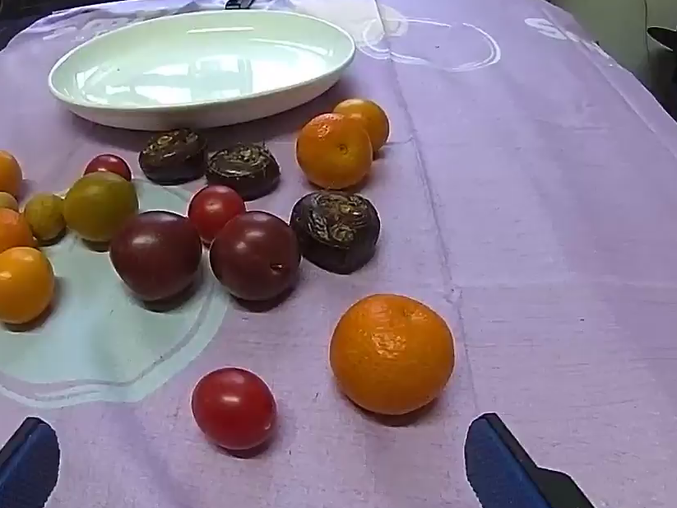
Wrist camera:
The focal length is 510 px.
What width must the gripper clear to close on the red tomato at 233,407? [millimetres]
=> 28
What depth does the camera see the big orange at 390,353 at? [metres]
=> 0.168
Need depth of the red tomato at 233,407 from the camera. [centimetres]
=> 16.7
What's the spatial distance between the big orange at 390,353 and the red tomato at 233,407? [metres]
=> 0.056
